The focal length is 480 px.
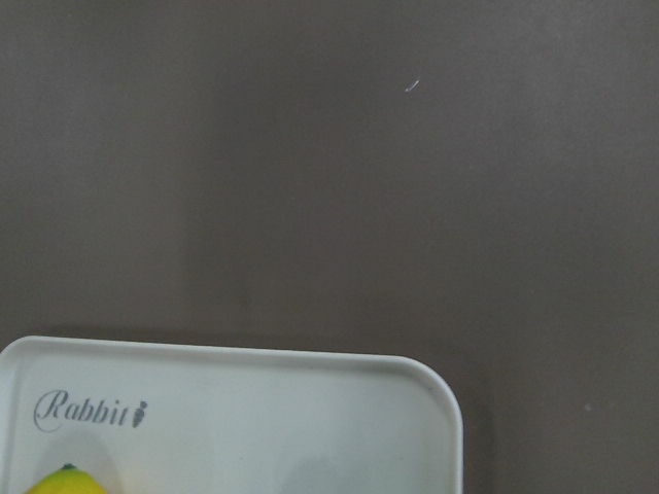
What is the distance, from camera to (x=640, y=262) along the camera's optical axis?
240 millimetres

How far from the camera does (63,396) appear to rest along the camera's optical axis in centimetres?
31.5

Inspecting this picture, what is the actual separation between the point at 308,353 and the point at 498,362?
10.3cm

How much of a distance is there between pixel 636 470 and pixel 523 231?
12.8 cm

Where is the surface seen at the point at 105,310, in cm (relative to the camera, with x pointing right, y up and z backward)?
(-15.0, -4.3, -31.7)

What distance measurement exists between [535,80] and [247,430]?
0.851 feet

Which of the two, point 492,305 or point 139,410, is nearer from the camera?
point 492,305

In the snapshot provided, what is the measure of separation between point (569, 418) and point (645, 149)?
0.472ft

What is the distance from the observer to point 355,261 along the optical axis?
27.8 cm

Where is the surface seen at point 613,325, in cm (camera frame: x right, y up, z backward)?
(14.2, -4.1, -24.0)

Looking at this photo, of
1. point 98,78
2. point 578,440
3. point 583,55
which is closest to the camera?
point 578,440

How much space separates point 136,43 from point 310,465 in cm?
30.8

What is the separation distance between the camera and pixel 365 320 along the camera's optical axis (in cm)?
27.2

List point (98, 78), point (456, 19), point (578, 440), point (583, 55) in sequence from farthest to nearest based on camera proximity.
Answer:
point (98, 78) > point (456, 19) > point (583, 55) > point (578, 440)

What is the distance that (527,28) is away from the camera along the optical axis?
0.272 m

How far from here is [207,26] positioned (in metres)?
0.330

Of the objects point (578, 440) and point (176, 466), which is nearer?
point (578, 440)

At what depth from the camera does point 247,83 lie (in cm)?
31.5

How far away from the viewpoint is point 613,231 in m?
0.246

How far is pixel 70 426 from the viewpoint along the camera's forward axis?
1.016ft

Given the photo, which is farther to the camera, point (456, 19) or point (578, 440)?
point (456, 19)

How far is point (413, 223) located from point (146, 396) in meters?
0.197

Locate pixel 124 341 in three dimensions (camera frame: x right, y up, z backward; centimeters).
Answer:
(-13.5, -6.2, -31.0)
